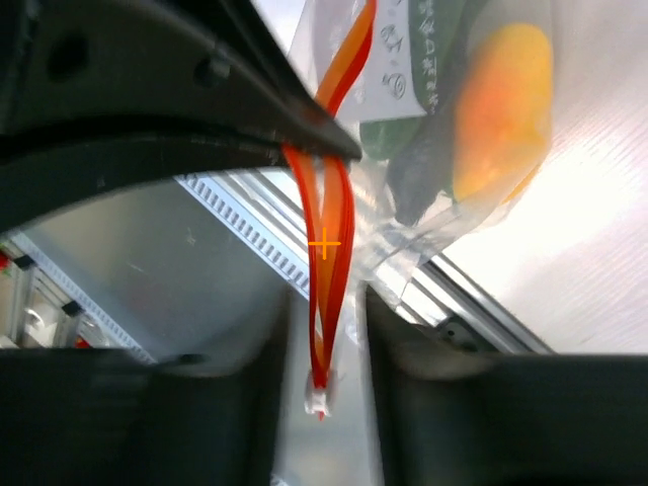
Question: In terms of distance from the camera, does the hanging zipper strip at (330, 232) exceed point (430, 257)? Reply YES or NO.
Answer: NO

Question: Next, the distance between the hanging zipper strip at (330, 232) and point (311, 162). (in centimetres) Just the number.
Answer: 2.7

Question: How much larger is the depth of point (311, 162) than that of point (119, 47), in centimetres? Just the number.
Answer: 6.9

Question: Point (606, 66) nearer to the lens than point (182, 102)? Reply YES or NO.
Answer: NO

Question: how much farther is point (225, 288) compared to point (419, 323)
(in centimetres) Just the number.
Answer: 10.4

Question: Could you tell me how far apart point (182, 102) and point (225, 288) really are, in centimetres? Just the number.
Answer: 44.0

